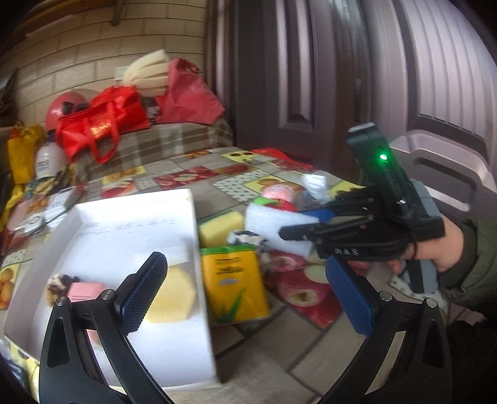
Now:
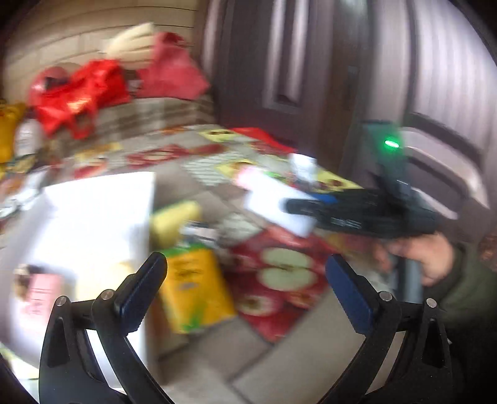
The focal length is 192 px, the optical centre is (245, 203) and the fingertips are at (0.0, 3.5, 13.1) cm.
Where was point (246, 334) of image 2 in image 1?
[299, 323]
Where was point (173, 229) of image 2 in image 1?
[220, 236]
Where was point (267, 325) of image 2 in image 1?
[317, 313]
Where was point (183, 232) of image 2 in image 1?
[229, 239]
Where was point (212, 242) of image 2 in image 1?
[255, 246]
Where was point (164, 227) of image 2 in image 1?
[212, 235]
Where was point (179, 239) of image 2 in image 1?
[225, 246]
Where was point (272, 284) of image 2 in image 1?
[315, 278]
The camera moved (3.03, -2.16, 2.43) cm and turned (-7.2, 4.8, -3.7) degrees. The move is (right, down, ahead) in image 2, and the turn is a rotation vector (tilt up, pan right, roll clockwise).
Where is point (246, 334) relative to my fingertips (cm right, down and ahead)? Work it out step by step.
Same point in image 1: (299, 323)
Lens distortion: large, but it mostly cancels out here
Corrected for the turn = (299, 323) rotated by (7.2, -4.8, 3.7) degrees = (273, 292)
Shift in y = 292 - 334 = -42 px
Pixels from centre = 292 - 203 = 89 px
Depth = (focal length * move down - pixels from centre * move ahead) / shift = (192 * (-2.16) - 89 * 2.43) / (-42) = (-414.72 - 216.27) / (-42) = -630.99 / (-42) = 15.0 cm
Right of the camera: about 0.1 cm
Down from the camera: about 12.3 cm
Offset = (right, down, depth) - fingertips = (0.1, 12.3, 15.0) - (0.0, 3.5, 13.1) = (0.1, 8.8, 1.9) cm
Between the fingers? no
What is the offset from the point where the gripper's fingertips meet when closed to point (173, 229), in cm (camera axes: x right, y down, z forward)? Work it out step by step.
Same point in image 1: (220, 236)
Lens distortion: too large to triangulate
Estimated depth: about 20.7 cm
Right of the camera: about -8.3 cm
Down from the camera: about 3.0 cm
Offset = (right, down, depth) - fingertips = (-8.3, 3.0, 20.7) - (0.0, 3.5, 13.1) = (-8.3, -0.5, 7.6) cm
Between the fingers? no
